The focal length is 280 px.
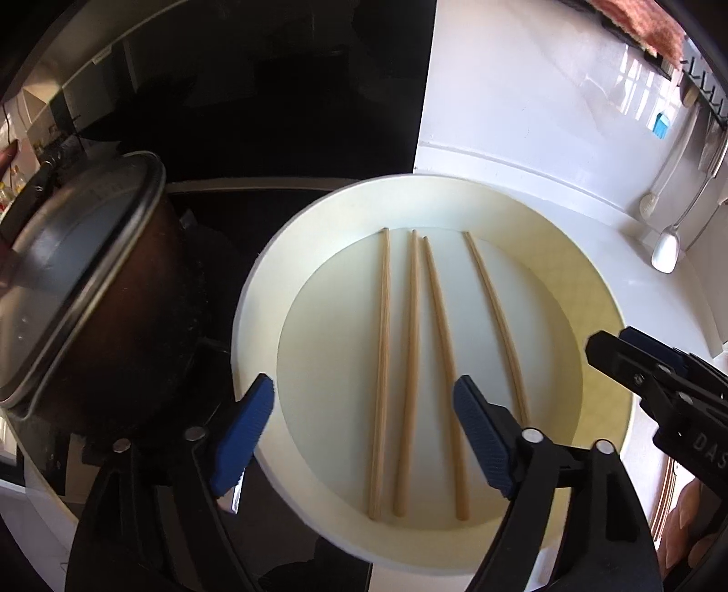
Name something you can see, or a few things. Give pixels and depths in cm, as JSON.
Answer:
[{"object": "white bowl", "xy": [255, 327], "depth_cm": 16.1}]

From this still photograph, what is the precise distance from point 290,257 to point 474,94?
320mm

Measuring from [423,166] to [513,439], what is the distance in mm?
387

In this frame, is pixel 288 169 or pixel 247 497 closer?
pixel 247 497

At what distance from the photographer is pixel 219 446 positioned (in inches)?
2.57

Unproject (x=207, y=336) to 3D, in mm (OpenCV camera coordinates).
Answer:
(-104, 21, 164)

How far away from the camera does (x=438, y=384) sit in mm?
186

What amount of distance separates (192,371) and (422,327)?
0.543 feet

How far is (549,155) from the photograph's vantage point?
12.18 inches

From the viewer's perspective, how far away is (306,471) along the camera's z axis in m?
0.147

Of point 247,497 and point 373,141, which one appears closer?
point 247,497

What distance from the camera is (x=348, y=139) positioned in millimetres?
281

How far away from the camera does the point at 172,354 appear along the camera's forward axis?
0.127 meters

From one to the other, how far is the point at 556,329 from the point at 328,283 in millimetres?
211

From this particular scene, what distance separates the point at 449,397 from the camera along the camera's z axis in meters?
0.180

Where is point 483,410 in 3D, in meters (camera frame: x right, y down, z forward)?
(0.040, 0.035, 0.082)

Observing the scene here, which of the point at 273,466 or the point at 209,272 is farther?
the point at 209,272

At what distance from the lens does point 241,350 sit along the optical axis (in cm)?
13.8
